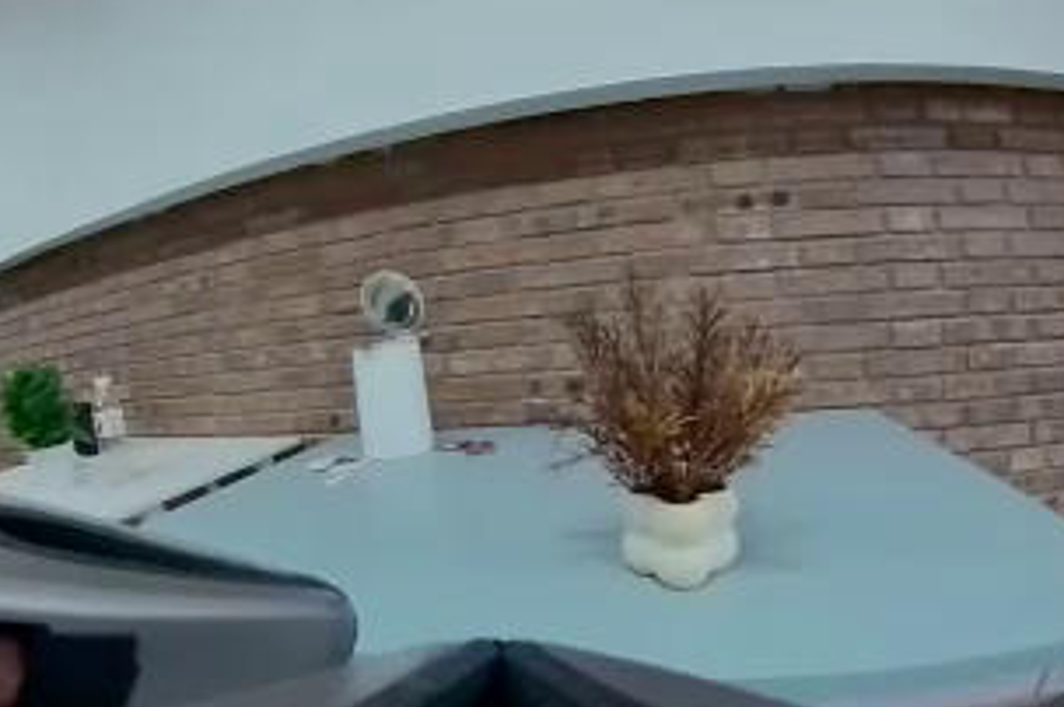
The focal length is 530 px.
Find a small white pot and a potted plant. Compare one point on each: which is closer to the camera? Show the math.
Small white pot: pixel (677, 544), depth ≈ 42.0 cm
Potted plant: pixel (29, 397), depth ≈ 86.9 cm
Compare the depths: 42.0 < 86.9
Closer: small white pot
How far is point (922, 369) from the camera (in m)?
0.915
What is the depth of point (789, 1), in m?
0.774
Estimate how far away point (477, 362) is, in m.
1.158
